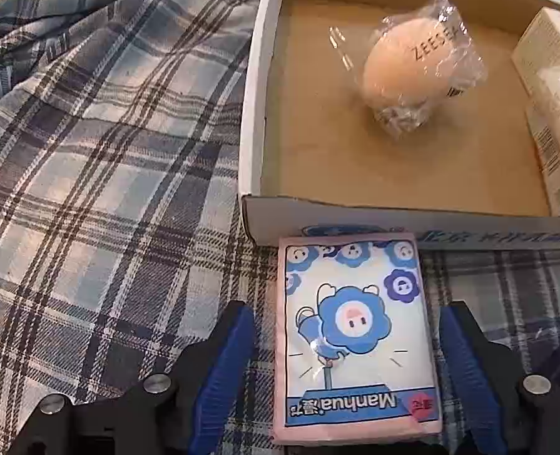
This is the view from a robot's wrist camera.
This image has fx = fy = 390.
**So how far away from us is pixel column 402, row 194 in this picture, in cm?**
16.6

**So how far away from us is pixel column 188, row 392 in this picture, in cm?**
7.6

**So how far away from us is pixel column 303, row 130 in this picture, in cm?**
17.9

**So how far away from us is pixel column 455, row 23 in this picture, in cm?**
15.5

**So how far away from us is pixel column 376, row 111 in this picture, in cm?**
16.2

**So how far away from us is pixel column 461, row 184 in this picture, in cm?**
17.0

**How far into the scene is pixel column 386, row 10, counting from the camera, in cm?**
22.3

